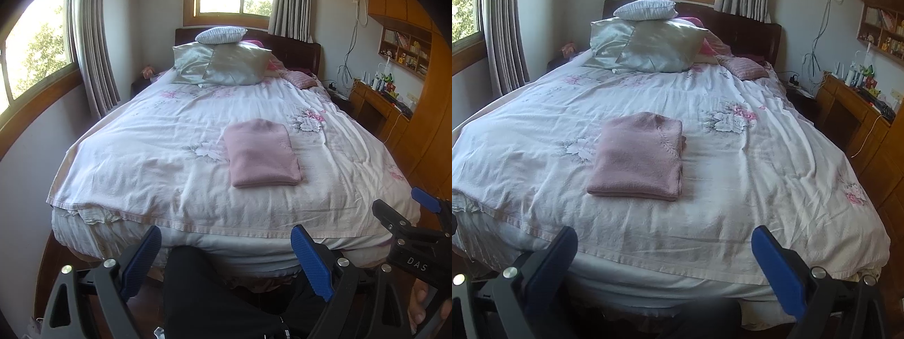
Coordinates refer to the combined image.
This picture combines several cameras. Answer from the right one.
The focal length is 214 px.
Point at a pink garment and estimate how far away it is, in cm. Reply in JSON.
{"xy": [641, 157], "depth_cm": 51.2}
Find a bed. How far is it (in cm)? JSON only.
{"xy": [750, 185], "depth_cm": 52.4}
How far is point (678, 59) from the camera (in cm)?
112.6
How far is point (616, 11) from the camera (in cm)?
102.2
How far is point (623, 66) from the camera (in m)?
1.119
